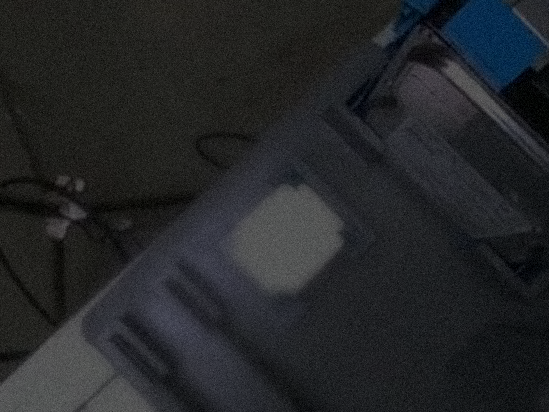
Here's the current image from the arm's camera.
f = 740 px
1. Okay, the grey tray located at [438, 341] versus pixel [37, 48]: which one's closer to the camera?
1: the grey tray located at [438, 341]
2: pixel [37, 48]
1
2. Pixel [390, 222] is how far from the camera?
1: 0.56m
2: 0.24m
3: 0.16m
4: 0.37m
4
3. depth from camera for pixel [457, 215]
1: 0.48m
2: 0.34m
2
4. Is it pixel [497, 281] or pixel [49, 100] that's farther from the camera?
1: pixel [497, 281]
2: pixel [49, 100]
2
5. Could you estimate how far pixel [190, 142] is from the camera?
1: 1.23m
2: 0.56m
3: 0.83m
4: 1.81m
1
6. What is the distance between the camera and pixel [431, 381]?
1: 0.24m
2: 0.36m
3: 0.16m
2
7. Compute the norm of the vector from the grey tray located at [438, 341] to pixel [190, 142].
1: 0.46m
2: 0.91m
2
